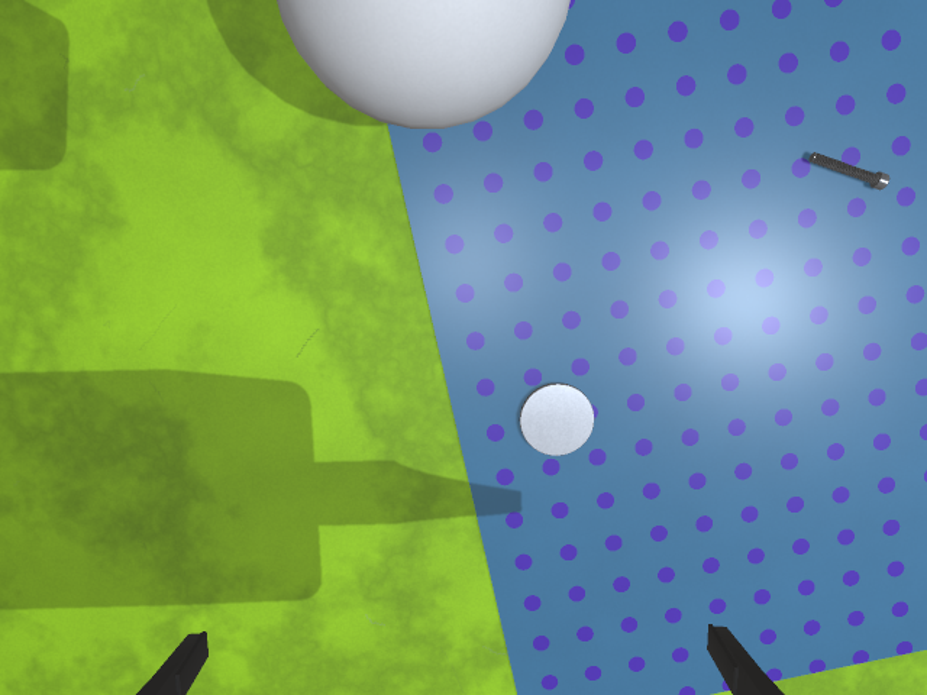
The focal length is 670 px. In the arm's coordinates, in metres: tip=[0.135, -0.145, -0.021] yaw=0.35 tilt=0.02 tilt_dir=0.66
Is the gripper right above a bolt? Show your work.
Bolt: at (852, 171)
Going straight down, the gripper lands at: (454, 509)
Error right in the picture ≈ 0.115 m
Error up in the picture ≈ 0.101 m
Picture right, in the arm's axes = (cos(yaw), sin(yaw)) = (cos(0.35), sin(0.35)) = (0.939, 0.343)
Picture up, in the arm's axes = (-sin(yaw), cos(yaw)) = (-0.343, 0.939)
Move = error right × picture right + error up × picture up = 0.115 × (0.939, 0.343) + 0.101 × (-0.343, 0.939) = (0.073, 0.134) m
New position = tip + move = (0.135, -0.145) + (0.073, 0.134) = (0.208, -0.011) m
Length of the move = √(0.073² + 0.134²) = 0.153 m
Lined up (within 0.02 m)? 0.153 ≥ 0.02, so no
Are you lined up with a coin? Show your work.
Coin: at (556, 419)
Going straight down, the gripper lands at: (454, 509)
Error right in the picture ≈ 0.032 m
Error up in the picture ≈ 0.030 m
Picture right, in the arm's axes = (cos(yaw), sin(yaw)) = (cos(0.35), sin(0.35)) = (0.939, 0.343)
Picture up, in the arm's axes = (-sin(yaw), cos(yaw)) = (-0.343, 0.939)
Move = error right × picture right + error up × picture up = 0.032 × (0.939, 0.343) + 0.030 × (-0.343, 0.939) = (0.020, 0.039) m
New position = tip + move = (0.135, -0.145) + (0.020, 0.039) = (0.155, -0.106) m
Length of the move = √(0.020² + 0.039²) = 0.044 m
Lined up (within 0.02 m)? 0.044 ≥ 0.02, so no
